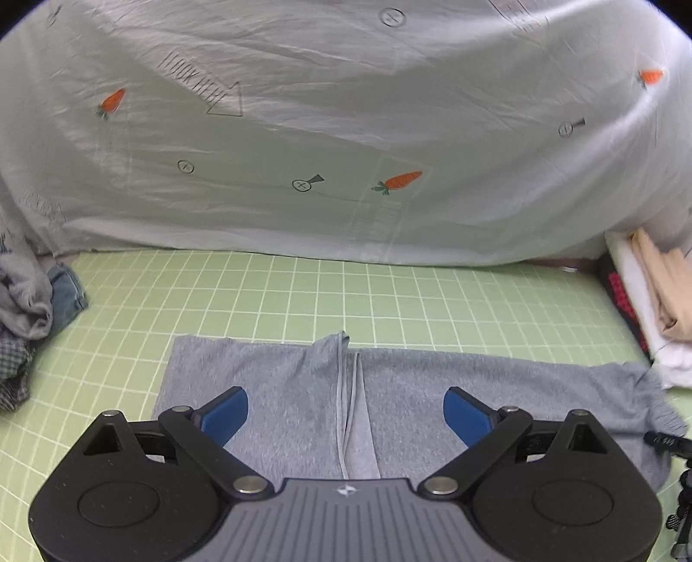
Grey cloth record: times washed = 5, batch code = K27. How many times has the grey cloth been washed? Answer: The grey cloth has been washed 5 times.
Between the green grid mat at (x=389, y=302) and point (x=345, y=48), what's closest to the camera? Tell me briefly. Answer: That would be point (x=345, y=48).
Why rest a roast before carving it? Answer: Resting helps the meat keep its juices when it is cut.
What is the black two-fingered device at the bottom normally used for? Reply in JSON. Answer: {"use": "gripping and picking up objects"}
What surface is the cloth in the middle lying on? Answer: It is lying on a green surface with a grid of pale lines.
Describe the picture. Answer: A black gripper with blue pads reaches toward a grey cloth spread on a green gridded surface, with a pale sheet printed with carrots behind it and more fabric at the sides.
